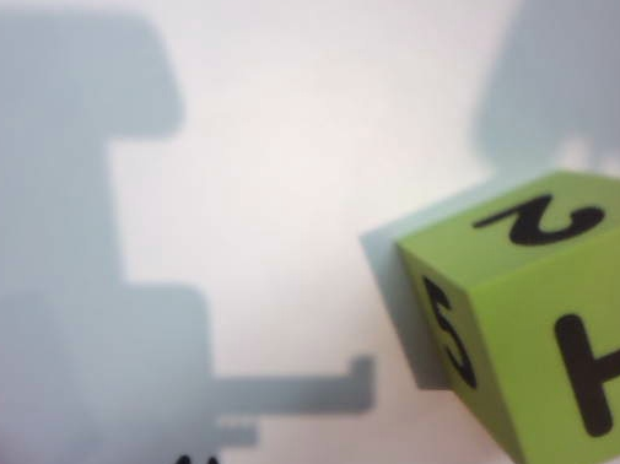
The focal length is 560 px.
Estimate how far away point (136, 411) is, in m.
0.170
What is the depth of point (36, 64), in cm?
14.1
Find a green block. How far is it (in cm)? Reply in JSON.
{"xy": [523, 279], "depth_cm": 11.0}
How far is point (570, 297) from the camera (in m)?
0.111
